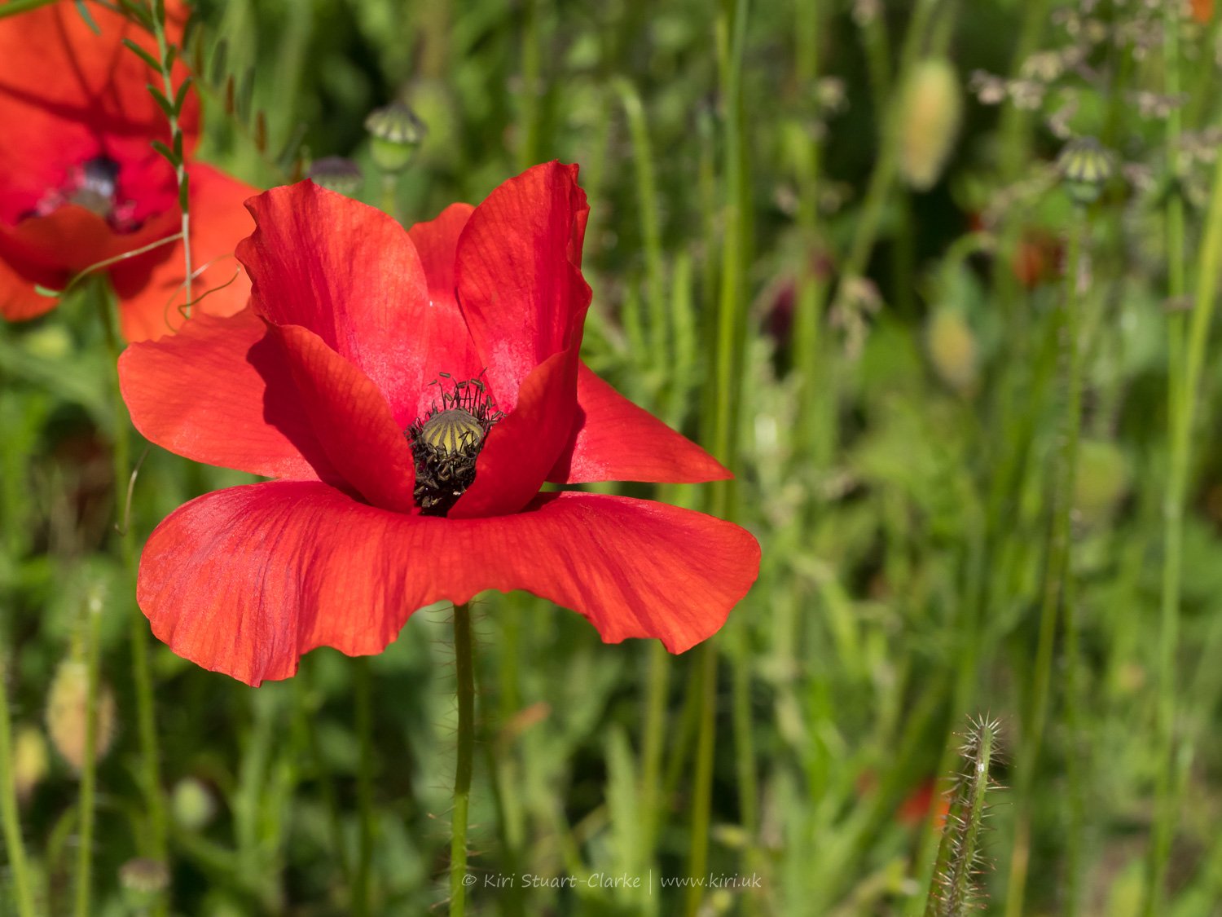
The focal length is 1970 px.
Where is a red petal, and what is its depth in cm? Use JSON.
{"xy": [406, 565], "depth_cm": 22.9}
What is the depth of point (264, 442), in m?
0.26
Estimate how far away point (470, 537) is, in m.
0.23
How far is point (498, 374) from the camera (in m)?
0.28
